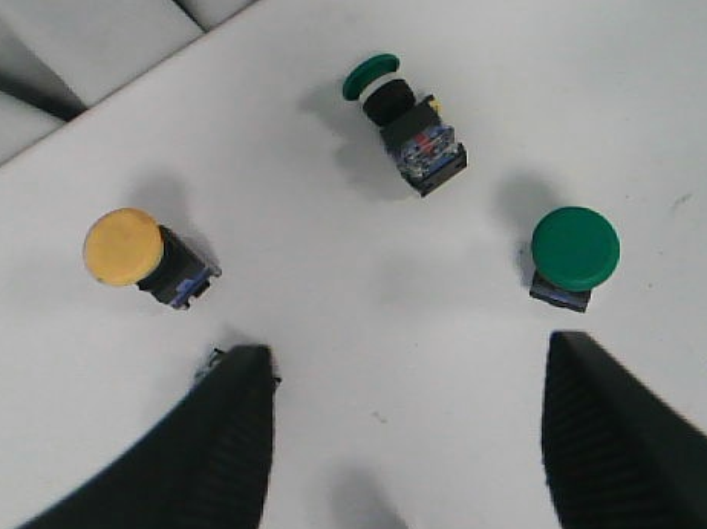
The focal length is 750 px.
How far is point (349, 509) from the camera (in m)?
0.383
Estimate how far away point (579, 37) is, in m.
0.442
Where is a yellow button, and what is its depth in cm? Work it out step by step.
Pixel: (121, 248)
Opposite edges: (84, 246), (162, 246)
Span in pixels = 162 - 84 = 78 px
True span ≈ 3.7 cm
Distance from the camera = focal length × true span / span in pixels = 750 × 3.7 / 78 = 35.6 cm
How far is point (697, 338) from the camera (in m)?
0.385
